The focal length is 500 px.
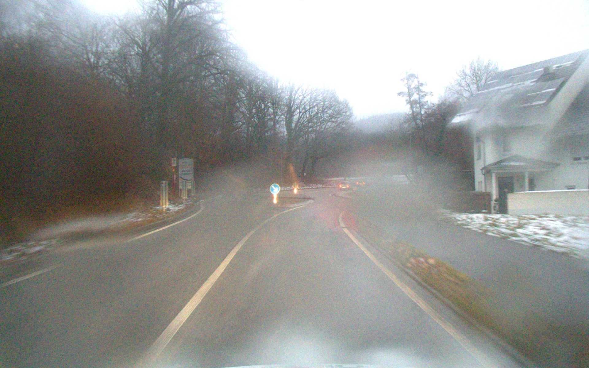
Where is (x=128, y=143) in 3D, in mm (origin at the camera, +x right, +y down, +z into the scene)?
(-7342, -1546, 21216)

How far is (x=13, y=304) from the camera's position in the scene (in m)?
6.14

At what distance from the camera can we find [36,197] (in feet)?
46.4

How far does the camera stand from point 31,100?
1487 cm

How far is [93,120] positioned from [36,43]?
4311mm

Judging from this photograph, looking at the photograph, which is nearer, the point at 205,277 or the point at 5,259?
the point at 205,277

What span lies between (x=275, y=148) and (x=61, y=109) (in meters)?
15.4

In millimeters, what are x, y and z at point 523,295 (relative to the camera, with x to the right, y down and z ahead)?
(2860, 1397, 6329)

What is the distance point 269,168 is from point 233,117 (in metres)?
5.61

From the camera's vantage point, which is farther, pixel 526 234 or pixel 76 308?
pixel 526 234

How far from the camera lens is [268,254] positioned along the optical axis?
10.6 m

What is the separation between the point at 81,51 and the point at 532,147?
30912mm

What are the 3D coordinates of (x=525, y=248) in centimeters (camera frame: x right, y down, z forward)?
(461, 131, 1007)

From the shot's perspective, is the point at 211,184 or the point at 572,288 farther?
the point at 211,184

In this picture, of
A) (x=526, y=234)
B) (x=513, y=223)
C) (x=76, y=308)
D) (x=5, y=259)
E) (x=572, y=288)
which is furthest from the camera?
(x=513, y=223)

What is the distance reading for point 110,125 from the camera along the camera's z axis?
1774cm

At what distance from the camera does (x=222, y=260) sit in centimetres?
929

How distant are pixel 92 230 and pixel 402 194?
3782cm

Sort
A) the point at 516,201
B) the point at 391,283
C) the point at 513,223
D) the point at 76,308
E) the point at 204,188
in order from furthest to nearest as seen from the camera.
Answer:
the point at 204,188 > the point at 516,201 > the point at 513,223 > the point at 391,283 > the point at 76,308

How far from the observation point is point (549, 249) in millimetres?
10105

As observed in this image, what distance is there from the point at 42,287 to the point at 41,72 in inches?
271

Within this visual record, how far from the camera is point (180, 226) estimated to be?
55.0 feet

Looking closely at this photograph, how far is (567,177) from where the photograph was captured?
33225 millimetres
